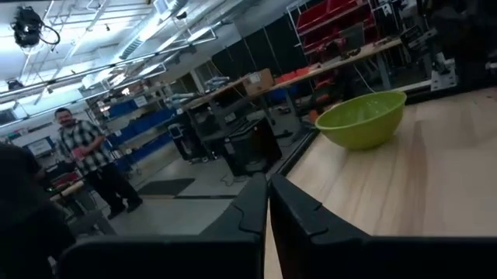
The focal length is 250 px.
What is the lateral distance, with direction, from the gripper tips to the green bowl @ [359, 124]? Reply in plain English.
Approximately 0.193 metres to the right.
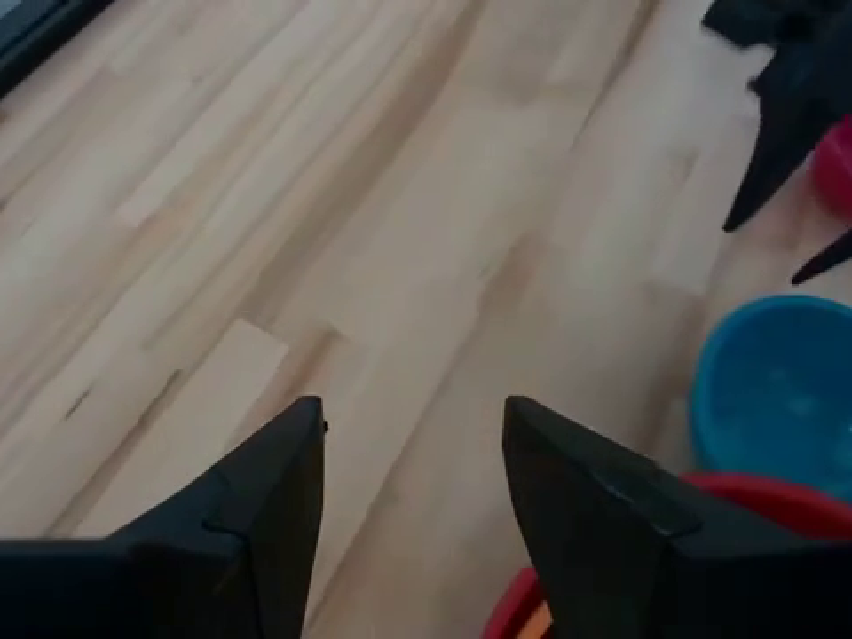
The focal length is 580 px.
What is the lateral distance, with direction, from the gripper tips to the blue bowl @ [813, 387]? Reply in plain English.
Approximately 0.265 metres to the right.
